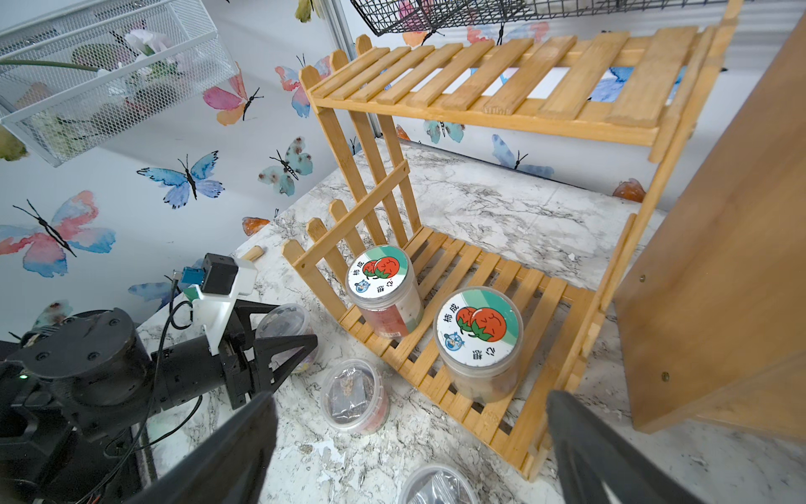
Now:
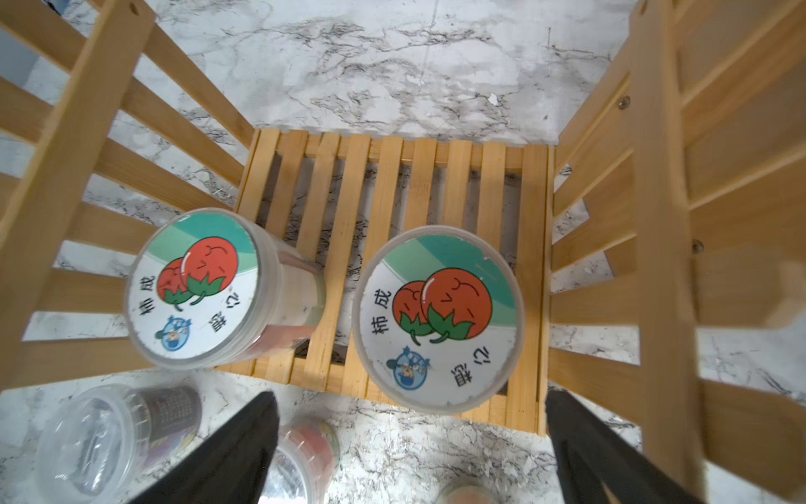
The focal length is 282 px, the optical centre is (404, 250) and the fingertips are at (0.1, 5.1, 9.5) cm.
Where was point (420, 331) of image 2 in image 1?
[465, 328]
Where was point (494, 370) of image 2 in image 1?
[494, 360]
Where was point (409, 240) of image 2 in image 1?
[477, 289]
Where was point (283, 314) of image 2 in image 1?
[402, 306]
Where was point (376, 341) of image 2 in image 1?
[443, 324]
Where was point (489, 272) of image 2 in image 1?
[510, 317]
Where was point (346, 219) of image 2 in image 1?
[448, 287]
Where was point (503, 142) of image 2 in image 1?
[566, 281]
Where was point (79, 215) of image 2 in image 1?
[350, 231]
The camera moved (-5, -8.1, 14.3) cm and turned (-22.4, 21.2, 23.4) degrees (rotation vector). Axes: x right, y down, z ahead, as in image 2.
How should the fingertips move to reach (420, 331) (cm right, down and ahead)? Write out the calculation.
Same point in image 1: (465, 328)
Lens distortion: small
Without the rotation = (465, 328) rotated by (22.4, -21.2, -23.4) degrees = (363, 209)
Disparity in y = 209 − 331 = -122 px
Pixels from centre = 209 − 250 = -41 px
Depth = (focal length × move down − pixels from centre × move ahead) / disparity = (282 × (-8.1) − (-41) × 14.3) / (-122) = (-2284.2 − (-586.3)) / (-122) = -1697.9 / (-122) = 13.9 cm
Right of the camera ≈ 0.8 cm
Down from the camera ≈ 3.7 cm
From the fingertips = (right, down, depth) − fingertips = (0.8, 3.7, 13.9) − (0.1, 5.1, 9.5) = (0.7, -1.4, 4.4) cm
Between the fingers? no
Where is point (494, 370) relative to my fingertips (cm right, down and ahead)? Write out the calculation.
Same point in image 1: (494, 360)
Lens distortion: small
Without the rotation = (494, 360) rotated by (22.4, -21.2, -23.4) degrees = (397, 224)
Disparity in y = 224 − 370 = -146 px
Pixels from centre = 224 − 250 = -26 px
Depth = (focal length × move down − pixels from centre × move ahead) / disparity = (282 × (-8.1) − (-26) × 14.3) / (-146) = (-2284.2 − (-371.8)) / (-146) = -1912.4 / (-146) = 13.1 cm
Right of the camera ≈ 4.2 cm
Down from the camera ≈ 5.2 cm
From the fingertips = (right, down, depth) − fingertips = (4.2, 5.2, 13.1) − (0.1, 5.1, 9.5) = (4.1, 0.1, 3.6) cm
Between the fingers? no
